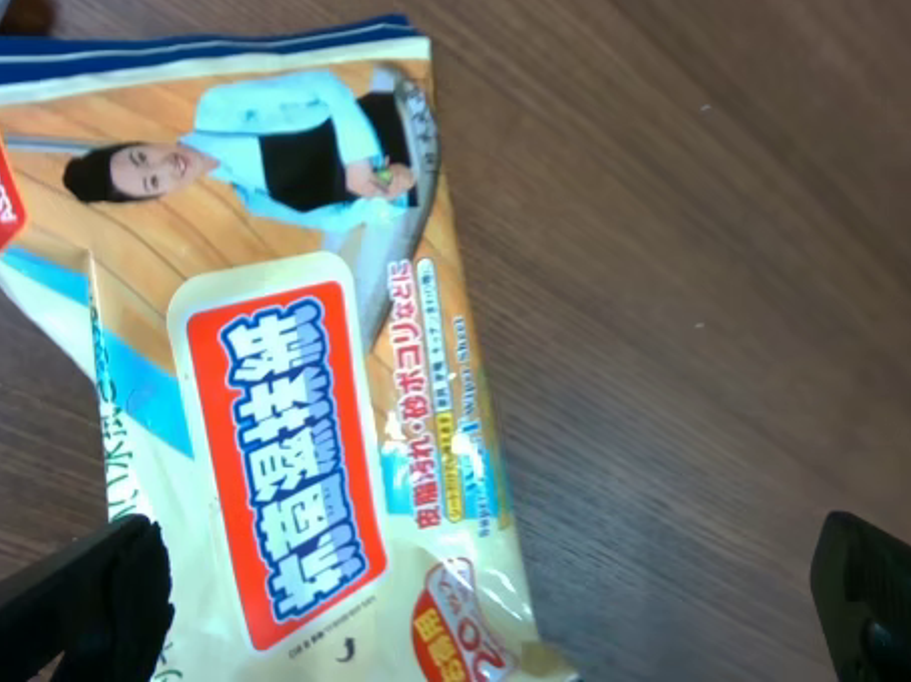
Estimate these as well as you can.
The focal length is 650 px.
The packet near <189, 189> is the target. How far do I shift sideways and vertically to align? left by 64 mm, up by 37 mm
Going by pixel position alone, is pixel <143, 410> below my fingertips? no
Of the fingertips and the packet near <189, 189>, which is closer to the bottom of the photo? the fingertips
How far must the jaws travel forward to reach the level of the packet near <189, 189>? 66 mm
